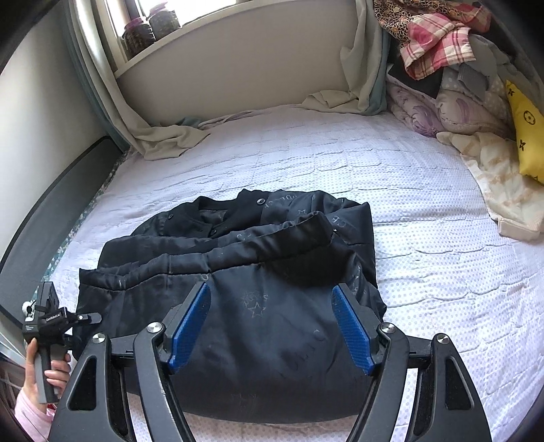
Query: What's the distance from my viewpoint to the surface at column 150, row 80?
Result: The depth is 68.1 cm.
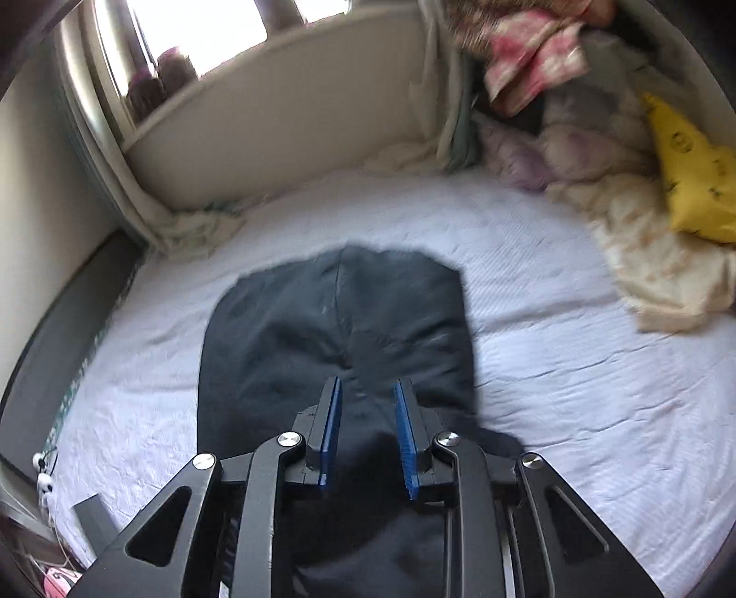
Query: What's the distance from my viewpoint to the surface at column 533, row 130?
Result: The depth is 35.6 cm.
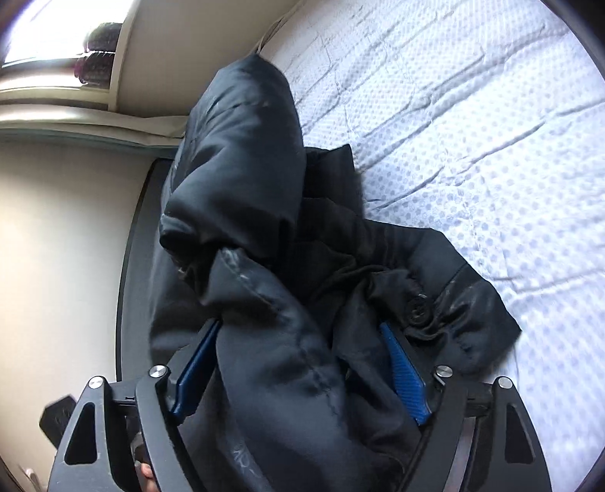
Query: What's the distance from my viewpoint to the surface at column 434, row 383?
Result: The depth is 6.3 cm.
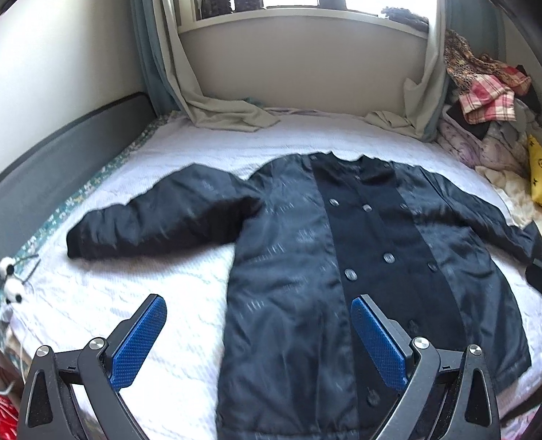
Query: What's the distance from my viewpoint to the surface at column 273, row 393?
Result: The depth is 15.8 cm.
